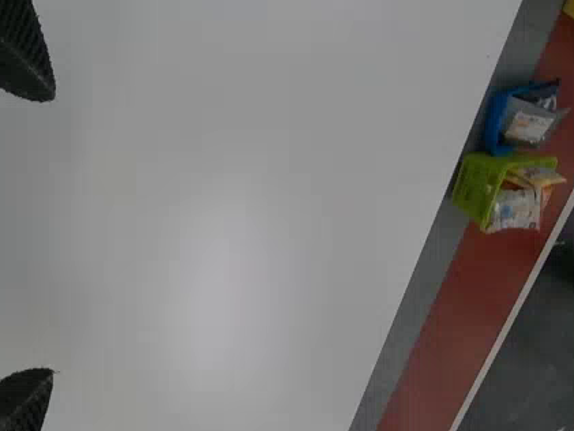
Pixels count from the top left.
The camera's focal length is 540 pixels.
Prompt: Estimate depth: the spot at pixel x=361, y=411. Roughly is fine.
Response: Approximately 251 centimeters

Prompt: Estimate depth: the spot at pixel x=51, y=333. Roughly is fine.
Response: Approximately 32 centimeters

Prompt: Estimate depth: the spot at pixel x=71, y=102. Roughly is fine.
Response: Approximately 26 centimeters

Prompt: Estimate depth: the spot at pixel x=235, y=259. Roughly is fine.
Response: Approximately 38 centimeters

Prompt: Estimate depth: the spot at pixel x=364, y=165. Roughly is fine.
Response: Approximately 42 centimeters

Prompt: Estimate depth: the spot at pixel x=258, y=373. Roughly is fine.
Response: Approximately 45 centimeters

